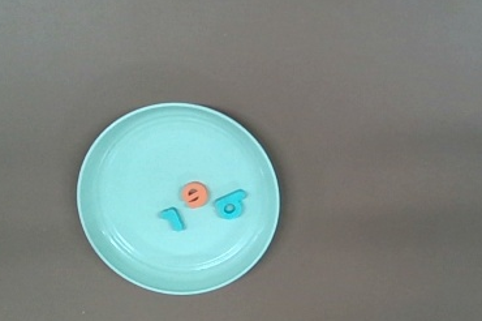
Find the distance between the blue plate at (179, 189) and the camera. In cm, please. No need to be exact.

It's 52 cm away.

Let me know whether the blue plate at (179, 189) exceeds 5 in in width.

yes

